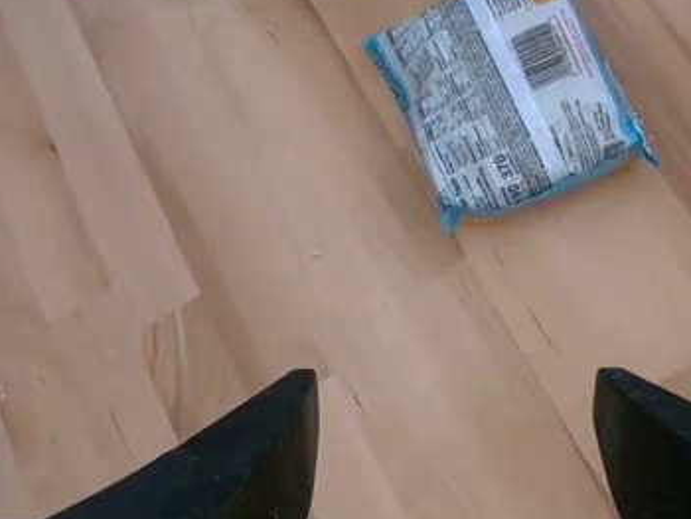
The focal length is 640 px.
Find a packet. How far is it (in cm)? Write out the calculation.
Pixel: (524, 123)
Edge pixels: (415, 141), (601, 58)
Size in the image = √((601 - 415)² + (141 - 58)²) = 204 px
Actual size ≈ 10.1 cm
Depth = focal length · actual size / size in the image = 640 · 10.1 / 204 = 31.7 cm
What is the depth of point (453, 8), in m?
0.332
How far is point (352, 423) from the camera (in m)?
0.335
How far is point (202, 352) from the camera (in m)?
0.356
